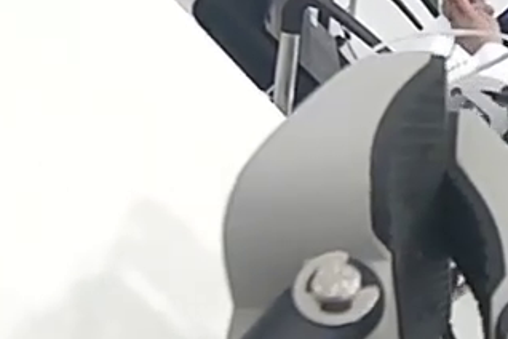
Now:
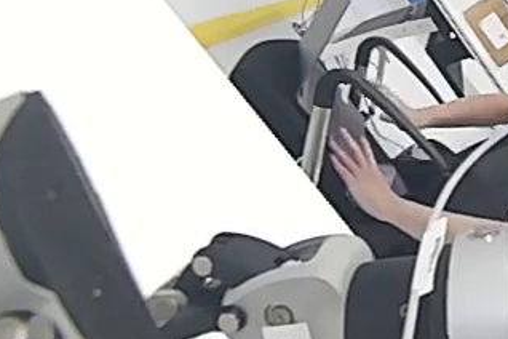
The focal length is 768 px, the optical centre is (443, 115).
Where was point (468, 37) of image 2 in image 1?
out of view
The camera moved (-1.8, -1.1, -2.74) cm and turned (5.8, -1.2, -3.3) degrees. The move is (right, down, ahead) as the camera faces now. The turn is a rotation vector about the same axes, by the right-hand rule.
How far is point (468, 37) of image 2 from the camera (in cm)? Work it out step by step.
In image 1: out of view, so can't triangulate
Depth by eye ≈ 246.7 cm
